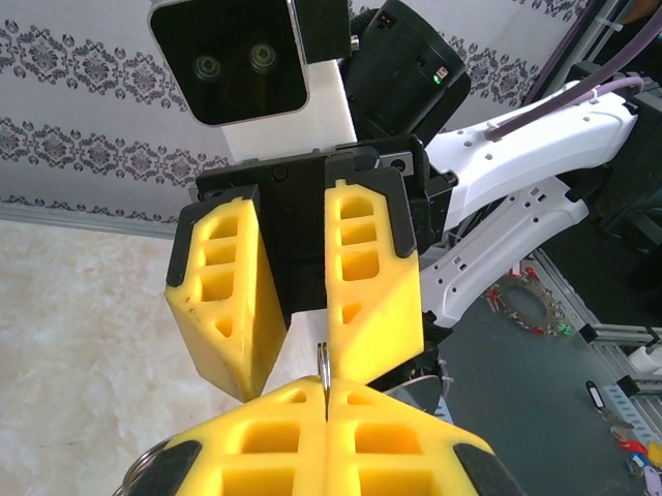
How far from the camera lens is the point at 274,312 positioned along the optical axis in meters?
0.14

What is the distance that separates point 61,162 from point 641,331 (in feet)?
3.61

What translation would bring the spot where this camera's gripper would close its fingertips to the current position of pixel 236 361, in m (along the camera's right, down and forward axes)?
(-0.022, -0.007, 0.005)

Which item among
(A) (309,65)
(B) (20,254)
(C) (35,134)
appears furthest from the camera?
(C) (35,134)

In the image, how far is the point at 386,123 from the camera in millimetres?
214

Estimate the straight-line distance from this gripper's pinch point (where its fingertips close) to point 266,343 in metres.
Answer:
0.03

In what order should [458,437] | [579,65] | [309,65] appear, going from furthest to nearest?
[579,65] → [309,65] → [458,437]

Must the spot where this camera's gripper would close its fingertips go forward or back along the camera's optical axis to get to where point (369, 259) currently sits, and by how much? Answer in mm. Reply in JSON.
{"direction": "forward", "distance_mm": 21}

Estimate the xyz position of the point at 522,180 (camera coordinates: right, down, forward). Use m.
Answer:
(0.158, -0.057, 0.321)

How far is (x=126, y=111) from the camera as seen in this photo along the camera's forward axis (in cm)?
57.8

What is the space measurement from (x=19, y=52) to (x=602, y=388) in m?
1.00

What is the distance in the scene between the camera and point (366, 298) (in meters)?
0.10

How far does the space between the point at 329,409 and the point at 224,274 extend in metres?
0.06

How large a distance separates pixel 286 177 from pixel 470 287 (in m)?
0.34

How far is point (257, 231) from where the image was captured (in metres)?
0.13

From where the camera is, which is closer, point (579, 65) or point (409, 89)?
point (409, 89)

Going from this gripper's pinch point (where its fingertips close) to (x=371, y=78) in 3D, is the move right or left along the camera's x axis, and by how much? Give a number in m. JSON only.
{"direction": "right", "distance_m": 0.024}

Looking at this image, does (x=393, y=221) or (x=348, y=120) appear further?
(x=348, y=120)

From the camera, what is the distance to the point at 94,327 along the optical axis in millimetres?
489

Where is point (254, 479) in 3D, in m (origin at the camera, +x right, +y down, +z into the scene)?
(-0.010, 0.034, 0.060)

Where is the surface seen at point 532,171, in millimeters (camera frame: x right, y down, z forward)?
(164, -63, 318)

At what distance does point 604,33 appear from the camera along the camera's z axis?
0.59m

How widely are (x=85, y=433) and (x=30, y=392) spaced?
7.5 cm

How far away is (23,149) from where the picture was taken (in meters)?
0.59

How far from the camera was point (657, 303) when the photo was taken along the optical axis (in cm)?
261.5

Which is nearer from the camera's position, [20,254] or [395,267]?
[395,267]
